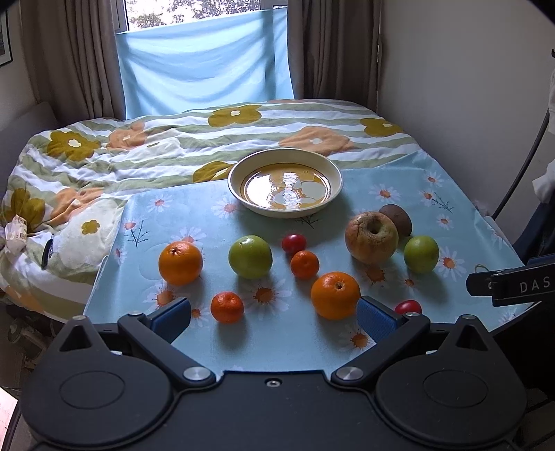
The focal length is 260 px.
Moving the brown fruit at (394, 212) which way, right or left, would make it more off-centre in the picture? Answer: Right.
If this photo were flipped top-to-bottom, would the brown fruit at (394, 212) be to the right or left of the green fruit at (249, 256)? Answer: Right.
